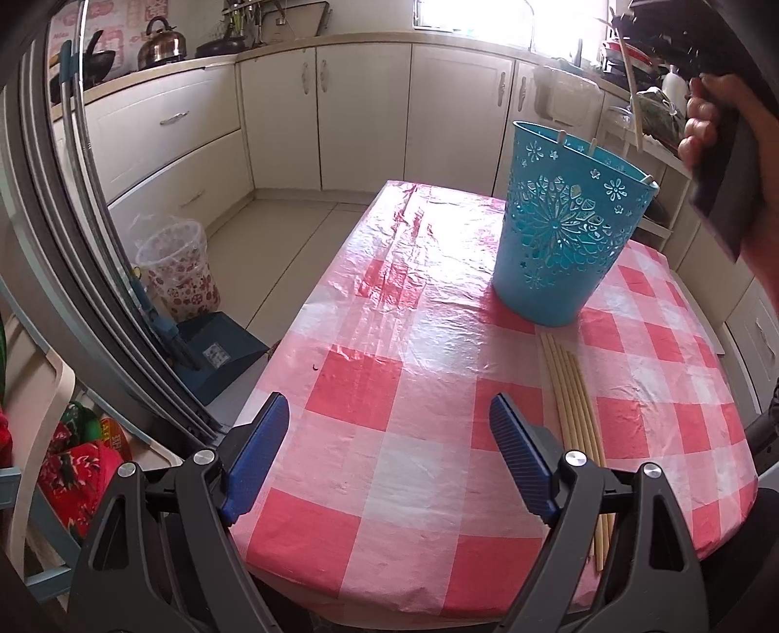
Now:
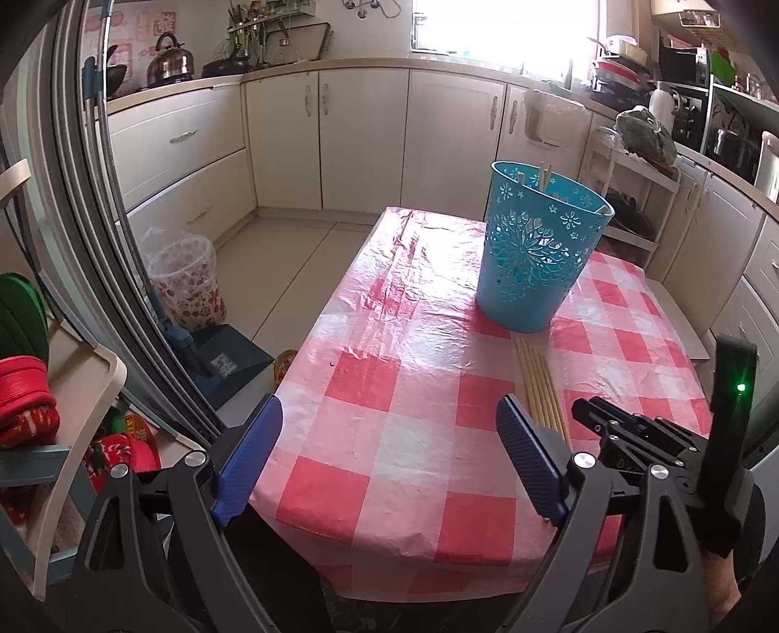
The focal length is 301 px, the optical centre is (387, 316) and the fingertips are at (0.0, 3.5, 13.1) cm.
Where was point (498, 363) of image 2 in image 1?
[522, 365]
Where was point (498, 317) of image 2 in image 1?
[520, 307]
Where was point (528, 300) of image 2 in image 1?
[557, 287]
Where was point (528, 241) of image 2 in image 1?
[563, 214]
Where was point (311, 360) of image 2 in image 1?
[289, 363]
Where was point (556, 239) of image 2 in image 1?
[597, 213]
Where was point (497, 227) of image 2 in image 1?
[523, 196]
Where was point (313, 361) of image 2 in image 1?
[292, 364]
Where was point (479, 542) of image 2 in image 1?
[494, 594]
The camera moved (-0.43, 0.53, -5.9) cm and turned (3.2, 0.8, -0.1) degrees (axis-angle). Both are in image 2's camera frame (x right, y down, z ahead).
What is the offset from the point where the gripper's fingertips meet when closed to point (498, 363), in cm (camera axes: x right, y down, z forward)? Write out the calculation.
In image 1: (522, 365)
Lens distortion: too large to triangulate
Estimated depth ≈ 27.8 cm
Right of the camera ≈ 10.9 cm
Down from the camera ≈ 4.6 cm
Offset = (right, down, depth) - fingertips = (10.9, 4.6, 27.8) - (0.0, 3.5, 13.1) = (10.9, 1.1, 14.7) cm
Between the fingers? no
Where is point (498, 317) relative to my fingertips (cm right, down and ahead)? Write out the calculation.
In image 1: (520, 307)
Lens distortion: too large to triangulate
Estimated depth ≈ 31.4 cm
Right of the camera ≈ 12.2 cm
Down from the camera ≈ 0.0 cm
Offset = (right, down, depth) - fingertips = (12.2, 0.0, 31.4) - (0.0, 3.5, 13.1) = (12.2, -3.5, 18.3) cm
Between the fingers? no
